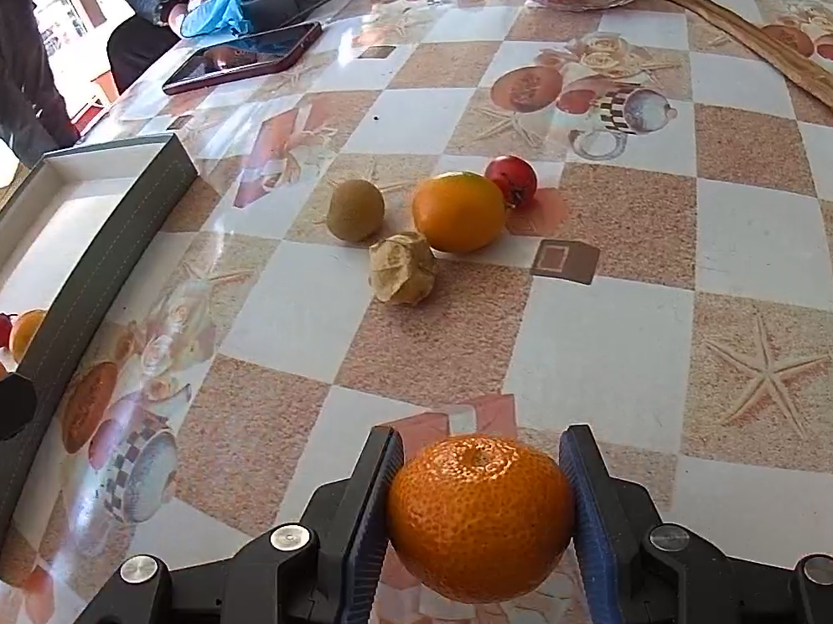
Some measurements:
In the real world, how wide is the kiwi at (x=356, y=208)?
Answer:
2.5cm
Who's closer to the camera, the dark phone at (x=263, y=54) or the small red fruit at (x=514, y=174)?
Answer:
the small red fruit
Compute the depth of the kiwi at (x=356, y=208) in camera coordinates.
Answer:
21.6cm
